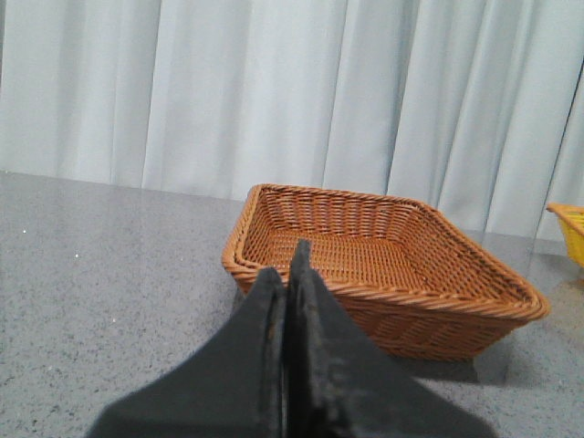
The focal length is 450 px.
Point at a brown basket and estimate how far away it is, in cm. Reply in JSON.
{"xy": [429, 294], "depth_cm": 30.9}
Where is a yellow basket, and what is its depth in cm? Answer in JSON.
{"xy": [570, 214], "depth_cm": 65.5}
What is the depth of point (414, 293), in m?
0.308
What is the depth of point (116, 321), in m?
0.350
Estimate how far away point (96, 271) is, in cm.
43.6
